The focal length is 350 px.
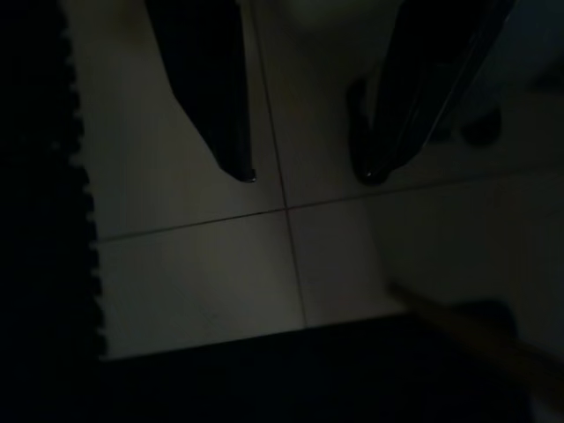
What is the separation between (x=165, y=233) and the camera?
0.725 meters

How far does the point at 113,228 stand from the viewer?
0.734 metres

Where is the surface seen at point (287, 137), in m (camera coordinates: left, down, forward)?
(-0.002, -0.162, 0.705)

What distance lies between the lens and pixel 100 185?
2.423ft

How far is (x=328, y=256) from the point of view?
0.699 m

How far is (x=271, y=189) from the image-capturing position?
27.86 inches

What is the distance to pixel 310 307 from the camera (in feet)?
2.305

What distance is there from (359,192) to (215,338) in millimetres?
423

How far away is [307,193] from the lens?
70.2cm

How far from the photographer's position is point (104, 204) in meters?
0.737

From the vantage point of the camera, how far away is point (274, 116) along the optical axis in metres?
0.707

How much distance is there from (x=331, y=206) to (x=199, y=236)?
0.280 metres

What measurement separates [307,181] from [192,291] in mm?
331

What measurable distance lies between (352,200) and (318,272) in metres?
0.162

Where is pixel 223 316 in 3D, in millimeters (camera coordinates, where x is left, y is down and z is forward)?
(132, 208, 715)

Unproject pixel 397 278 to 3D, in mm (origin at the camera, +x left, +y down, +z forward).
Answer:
(-220, 124, 688)

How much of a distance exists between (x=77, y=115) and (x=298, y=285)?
0.604 meters

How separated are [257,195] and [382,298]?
12.87 inches
